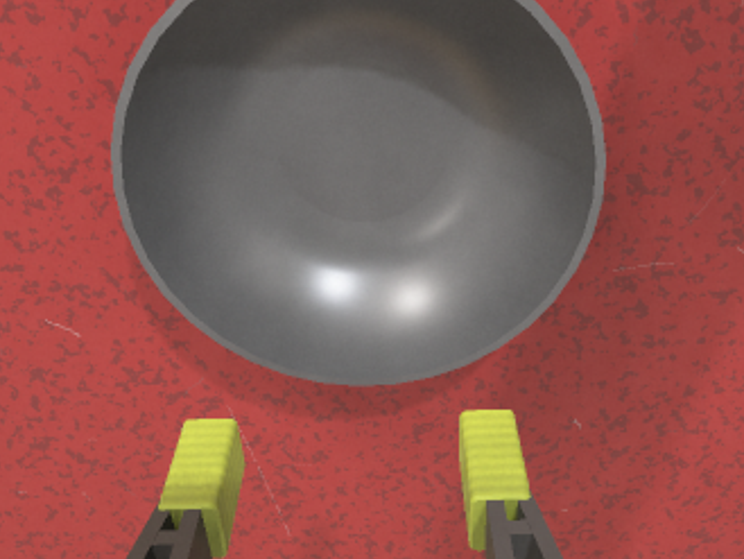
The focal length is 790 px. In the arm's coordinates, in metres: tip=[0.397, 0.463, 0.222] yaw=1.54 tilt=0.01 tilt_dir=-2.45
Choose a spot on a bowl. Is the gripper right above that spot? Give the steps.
Bowl: at (358, 157)
Spot straight below the gripper: (369, 130)
Error right in the image ≈ -0.005 m
Error up in the image ≈ -0.010 m
Image right, in the arm's axes = (cos(yaw), sin(yaw)) = (cos(1.54), sin(1.54)) = (0.031, 1.000)
Image up, in the arm's axes = (-sin(yaw), cos(yaw)) = (-1.000, 0.031)
Move = error right × image right + error up × image up = -0.005 × (0.031, 1.000) + (-0.010) × (-1.000, 0.031) = (0.010, -0.005) m
New position = tip + move = (0.397, 0.463) + (0.010, -0.005) = (0.407, 0.458) m
Distance to move = √(0.010² + (-0.005)²) = 0.011 m
Lined up (within 0.02 m)? 0.011 < 0.02, so yes
